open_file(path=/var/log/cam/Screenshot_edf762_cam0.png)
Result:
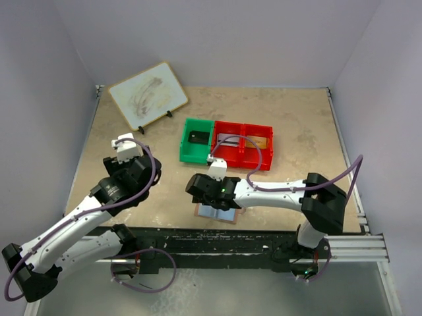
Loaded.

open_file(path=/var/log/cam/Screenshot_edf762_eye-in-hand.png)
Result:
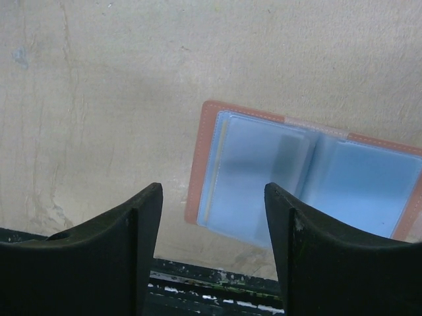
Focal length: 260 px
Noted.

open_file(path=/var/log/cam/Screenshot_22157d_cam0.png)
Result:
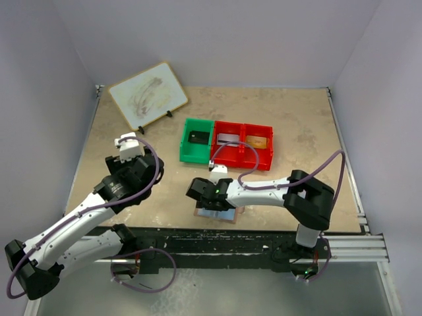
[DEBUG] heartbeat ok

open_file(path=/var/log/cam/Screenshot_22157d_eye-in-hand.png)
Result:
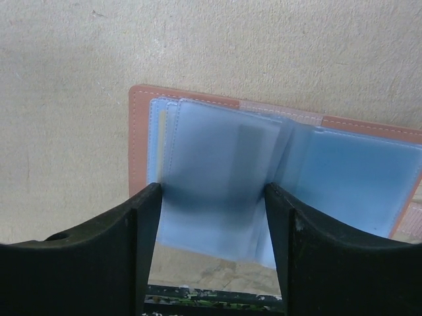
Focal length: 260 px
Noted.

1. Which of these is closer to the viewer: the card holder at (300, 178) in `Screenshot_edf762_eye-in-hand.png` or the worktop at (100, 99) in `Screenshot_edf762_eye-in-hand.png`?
The card holder
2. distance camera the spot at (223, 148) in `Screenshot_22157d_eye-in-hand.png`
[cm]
13.5 cm
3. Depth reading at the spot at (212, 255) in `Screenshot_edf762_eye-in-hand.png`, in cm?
22.9 cm
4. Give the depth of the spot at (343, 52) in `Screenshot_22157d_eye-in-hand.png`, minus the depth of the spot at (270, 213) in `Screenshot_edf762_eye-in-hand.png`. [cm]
-2.0 cm
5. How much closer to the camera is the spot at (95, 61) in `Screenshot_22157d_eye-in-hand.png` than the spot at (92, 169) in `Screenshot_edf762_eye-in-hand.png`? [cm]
9.6 cm
